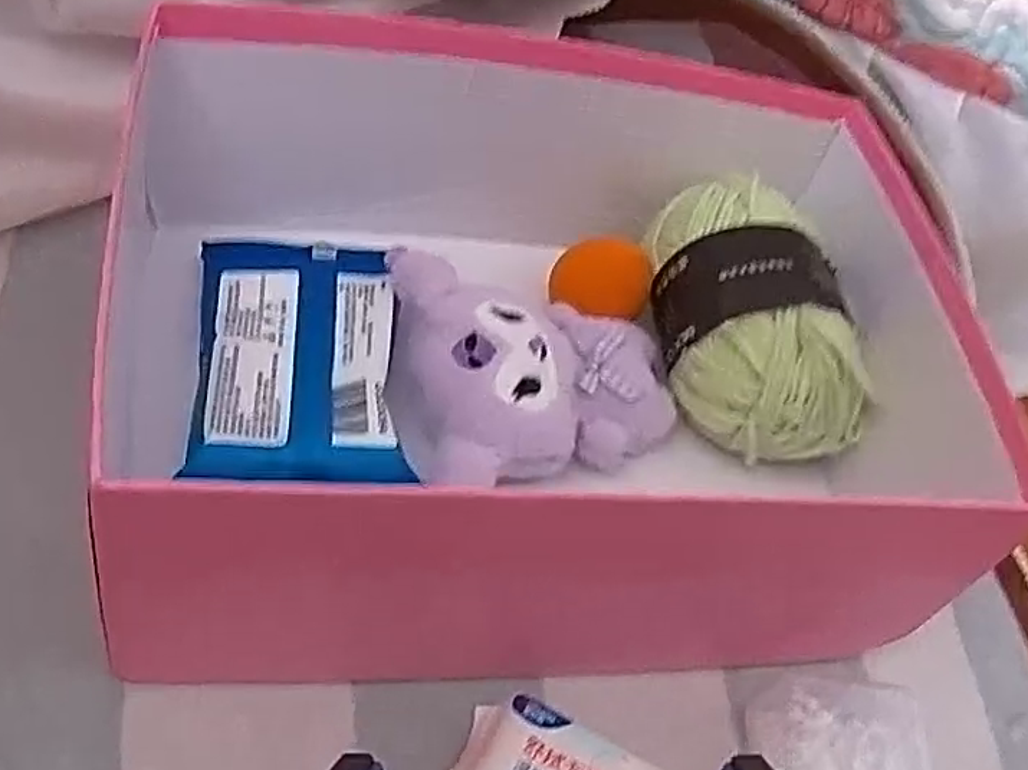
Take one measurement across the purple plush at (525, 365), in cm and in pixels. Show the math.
Real span ≈ 9.9 cm
Edge pixels: (391, 367), (656, 364)
Span in pixels = sqrt((656 - 391)^2 + (367 - 364)^2) = 265 px
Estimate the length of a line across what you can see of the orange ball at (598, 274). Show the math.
Real span ≈ 4.0 cm
Edge pixels: (551, 269), (650, 281)
Span in pixels = sqrt((650 - 551)^2 + (281 - 269)^2) = 100 px
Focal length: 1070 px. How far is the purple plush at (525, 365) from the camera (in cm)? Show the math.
Depth = focal length * real span / span in pixels = 1070 * 9.9 / 265 = 40.0 cm
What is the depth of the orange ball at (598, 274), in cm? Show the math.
Depth = focal length * real span / span in pixels = 1070 * 4.0 / 100 = 42.8 cm
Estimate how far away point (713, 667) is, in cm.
37.3
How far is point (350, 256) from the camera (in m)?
0.402
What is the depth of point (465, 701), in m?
0.340
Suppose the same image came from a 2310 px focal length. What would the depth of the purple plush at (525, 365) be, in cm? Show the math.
Depth = focal length * real span / span in pixels = 2310 * 9.9 / 265 = 86.3 cm
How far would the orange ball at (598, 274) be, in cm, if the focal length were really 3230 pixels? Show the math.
Depth = focal length * real span / span in pixels = 3230 * 4.0 / 100 = 129.2 cm
